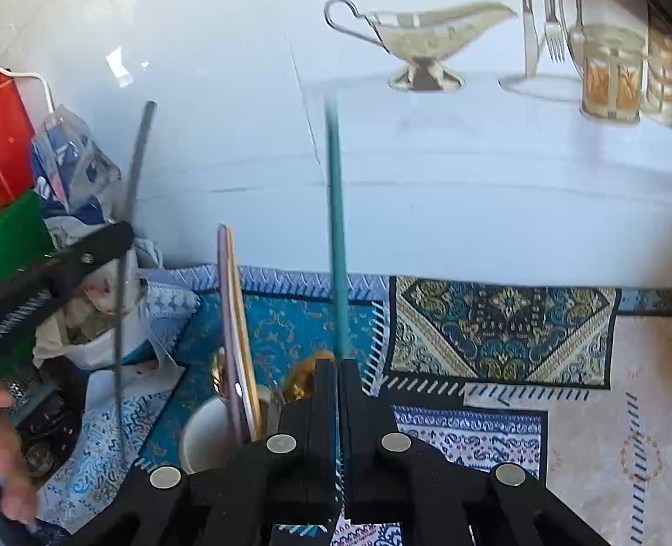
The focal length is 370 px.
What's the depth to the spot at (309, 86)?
I'd say 10.4in.
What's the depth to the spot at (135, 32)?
I'd say 10.0in.
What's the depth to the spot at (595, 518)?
I'd say 7.7in.
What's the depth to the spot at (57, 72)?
I'd say 11.7in.
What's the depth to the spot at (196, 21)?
I'd say 9.4in.
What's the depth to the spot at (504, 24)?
I'd say 7.3in.
